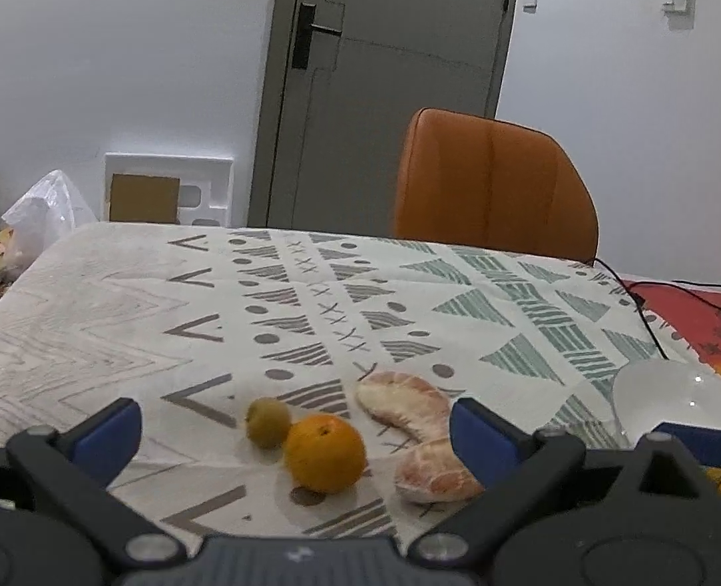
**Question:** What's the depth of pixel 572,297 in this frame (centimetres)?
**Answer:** Around 54.2 centimetres.

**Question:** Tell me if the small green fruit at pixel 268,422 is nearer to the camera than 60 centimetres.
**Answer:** Yes

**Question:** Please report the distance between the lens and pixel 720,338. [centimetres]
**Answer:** Looks like 55.5 centimetres.

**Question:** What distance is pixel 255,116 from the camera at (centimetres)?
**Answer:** Roughly 157.7 centimetres from the viewpoint.

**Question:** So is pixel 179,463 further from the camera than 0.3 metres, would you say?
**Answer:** No

